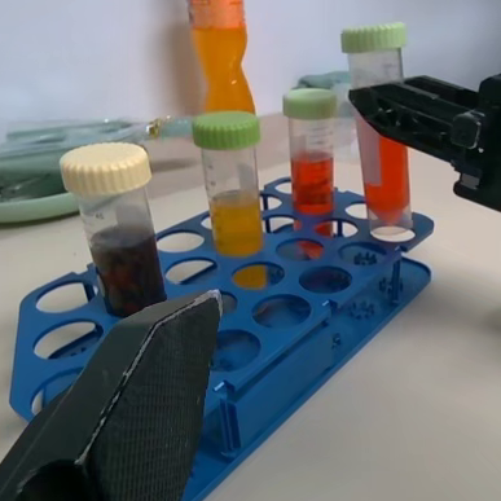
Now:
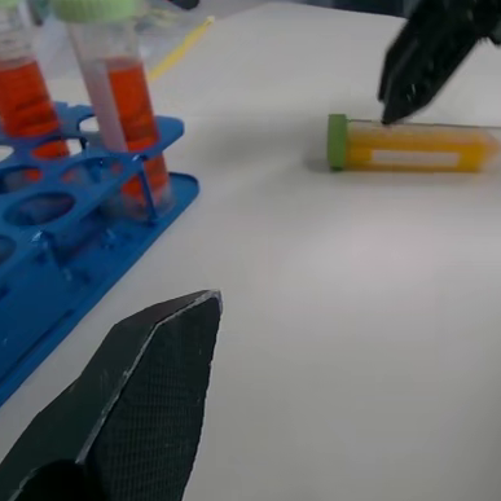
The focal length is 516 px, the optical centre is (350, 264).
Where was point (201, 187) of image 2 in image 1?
[432, 277]
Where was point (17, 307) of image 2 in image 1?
[302, 358]
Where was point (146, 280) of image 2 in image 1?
[386, 354]
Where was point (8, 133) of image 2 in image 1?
[295, 208]
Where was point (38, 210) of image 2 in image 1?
[318, 278]
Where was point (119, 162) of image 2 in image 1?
[385, 250]
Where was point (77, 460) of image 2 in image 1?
on the gripper
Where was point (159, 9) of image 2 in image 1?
hidden
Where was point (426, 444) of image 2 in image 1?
out of view
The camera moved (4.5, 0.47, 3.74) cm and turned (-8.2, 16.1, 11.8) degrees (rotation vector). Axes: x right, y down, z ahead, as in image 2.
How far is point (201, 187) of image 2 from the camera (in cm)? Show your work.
Match in image 1: (432, 277)
Lens distortion: small
With the camera's turn undone = (432, 277) rotated by (8.2, -16.1, -11.8) degrees = (280, 201)
Disparity in x = 280 - 201 = 79 px
Pixels from centre = 280 - 350 = -70 px
Depth = (focal length * move right - pixels from centre * move ahead) / disparity = (516 * 4.5 - (-70) * 3.74) / 79 = (2322 - (-261.8)) / 79 = 2583.8 / 79 = 32.7 cm
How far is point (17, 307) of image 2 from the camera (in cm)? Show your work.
Match in image 1: (302, 358)
Lens distortion: small
With the camera's turn undone = (302, 358) rotated by (8.2, -16.1, -11.8) degrees = (165, 310)
Disparity in x = 165 - 17 = 148 px
Pixels from centre = 165 - 350 = -185 px
Depth = (focal length * move right - pixels from centre * move ahead) / disparity = (516 * 4.5 - (-185) * 3.74) / 148 = (2322 - (-691.9)) / 148 = 3013.9 / 148 = 20.4 cm
